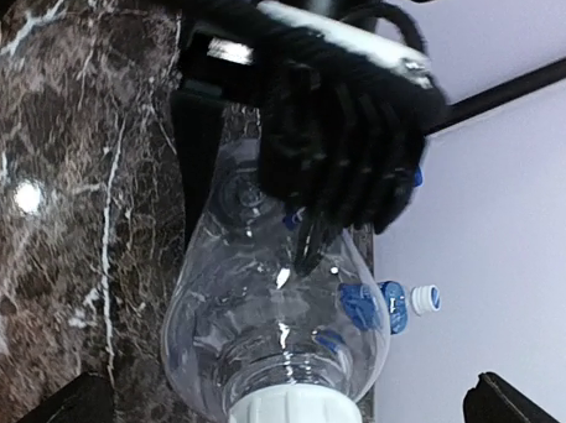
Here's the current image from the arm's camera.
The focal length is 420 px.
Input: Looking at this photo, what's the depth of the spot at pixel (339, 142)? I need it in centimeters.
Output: 7.8 cm
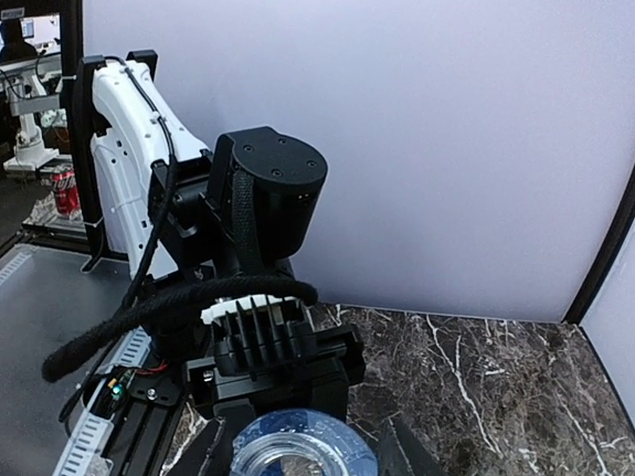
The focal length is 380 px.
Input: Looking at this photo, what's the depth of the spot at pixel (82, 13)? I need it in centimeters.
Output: 45.8 cm
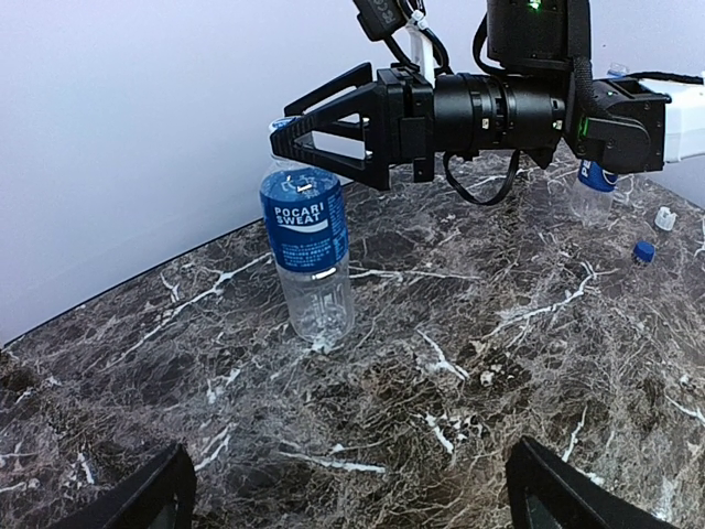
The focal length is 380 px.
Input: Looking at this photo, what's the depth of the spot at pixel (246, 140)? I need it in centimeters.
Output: 49.7 cm
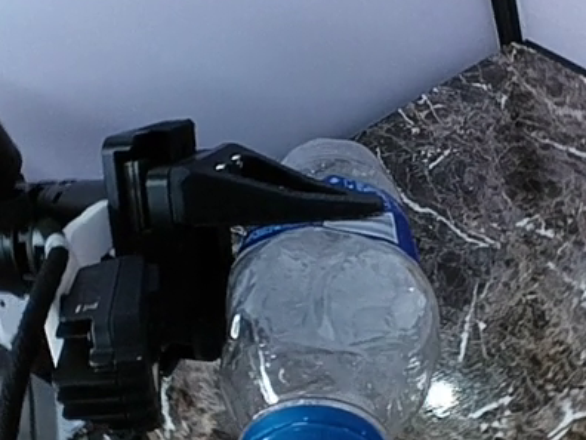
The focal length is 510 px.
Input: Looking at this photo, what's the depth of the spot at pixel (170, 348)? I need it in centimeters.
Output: 19.4 cm
